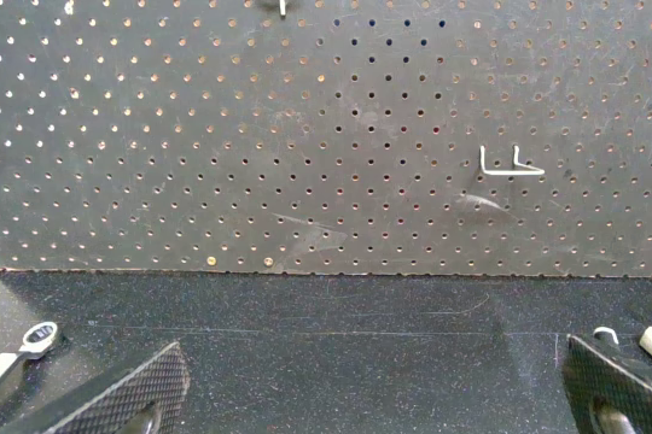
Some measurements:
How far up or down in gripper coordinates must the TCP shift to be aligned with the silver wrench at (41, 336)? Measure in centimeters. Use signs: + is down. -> 13.7
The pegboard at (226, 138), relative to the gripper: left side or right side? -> left
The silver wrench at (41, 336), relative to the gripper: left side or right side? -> left
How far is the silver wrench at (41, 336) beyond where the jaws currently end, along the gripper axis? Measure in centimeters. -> 13.5
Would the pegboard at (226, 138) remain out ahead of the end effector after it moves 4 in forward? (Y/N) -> Y
